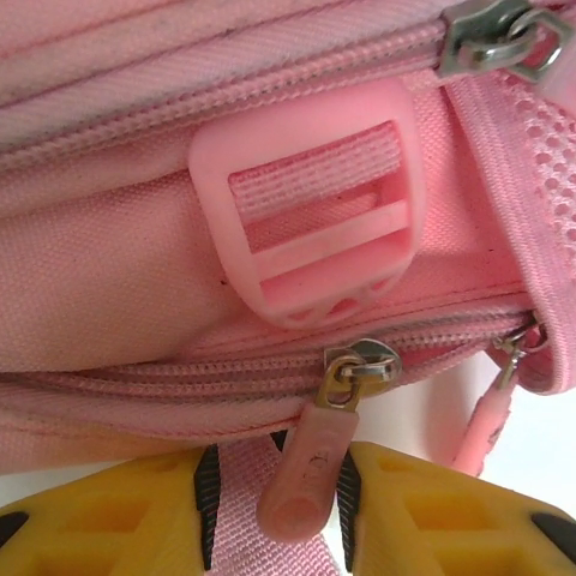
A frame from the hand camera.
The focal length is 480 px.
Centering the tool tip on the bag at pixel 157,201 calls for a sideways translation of 1.9 cm to the left.
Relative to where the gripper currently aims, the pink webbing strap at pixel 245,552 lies 0.7 cm to the left and 2.0 cm down.
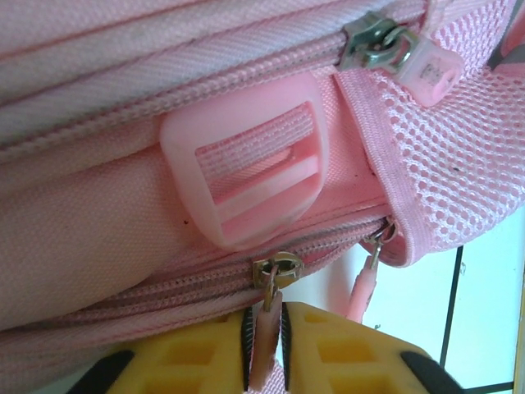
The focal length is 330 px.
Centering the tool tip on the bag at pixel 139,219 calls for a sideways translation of 2.6 cm to the left.
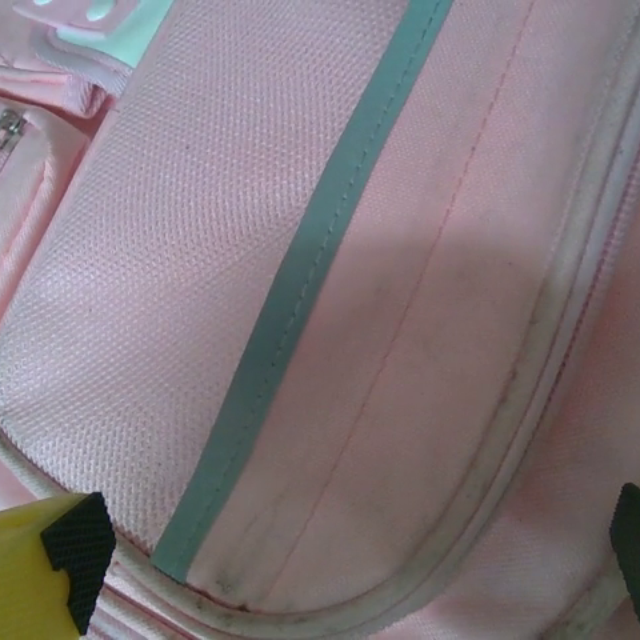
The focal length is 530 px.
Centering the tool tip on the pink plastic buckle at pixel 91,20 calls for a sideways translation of 10.0 cm to the left.
